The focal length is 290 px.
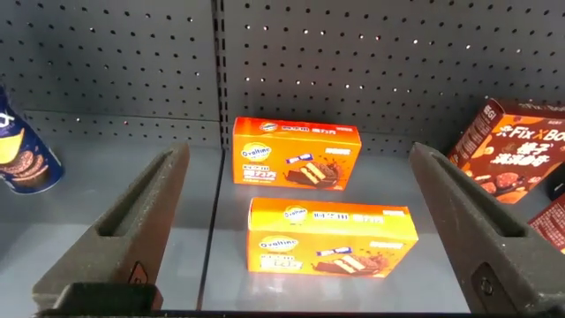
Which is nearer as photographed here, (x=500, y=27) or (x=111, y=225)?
(x=111, y=225)

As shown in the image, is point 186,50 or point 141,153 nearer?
point 186,50

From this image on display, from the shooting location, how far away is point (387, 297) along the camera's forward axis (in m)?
0.357

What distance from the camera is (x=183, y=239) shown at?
1.273 feet

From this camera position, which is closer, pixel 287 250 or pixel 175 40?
pixel 287 250

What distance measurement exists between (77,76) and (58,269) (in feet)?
1.475

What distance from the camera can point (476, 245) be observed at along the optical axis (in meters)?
0.080

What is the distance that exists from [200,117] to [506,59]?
1.493 ft

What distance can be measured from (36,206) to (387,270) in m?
0.477

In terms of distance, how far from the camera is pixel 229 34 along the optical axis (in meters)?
0.379

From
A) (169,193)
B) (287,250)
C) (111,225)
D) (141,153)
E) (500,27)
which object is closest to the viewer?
(111,225)

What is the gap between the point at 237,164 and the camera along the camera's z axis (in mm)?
429

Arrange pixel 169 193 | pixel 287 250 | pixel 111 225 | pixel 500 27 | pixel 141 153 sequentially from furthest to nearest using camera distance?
pixel 141 153, pixel 500 27, pixel 287 250, pixel 169 193, pixel 111 225

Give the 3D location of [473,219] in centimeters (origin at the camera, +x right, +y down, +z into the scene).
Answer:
(5.4, 1.7, 8.1)

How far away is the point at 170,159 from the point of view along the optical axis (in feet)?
0.338

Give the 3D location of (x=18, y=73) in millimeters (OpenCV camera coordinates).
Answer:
(-375, -122, 412)

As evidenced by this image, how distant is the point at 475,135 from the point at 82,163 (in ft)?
1.924

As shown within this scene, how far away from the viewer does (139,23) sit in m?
0.364

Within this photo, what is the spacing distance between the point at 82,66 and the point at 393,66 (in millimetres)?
438

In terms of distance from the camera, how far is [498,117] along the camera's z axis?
0.360m

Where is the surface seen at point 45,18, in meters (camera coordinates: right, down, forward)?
(-0.294, -0.176, 0.360)

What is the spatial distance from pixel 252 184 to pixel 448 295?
0.303 meters

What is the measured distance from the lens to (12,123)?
1.160 feet
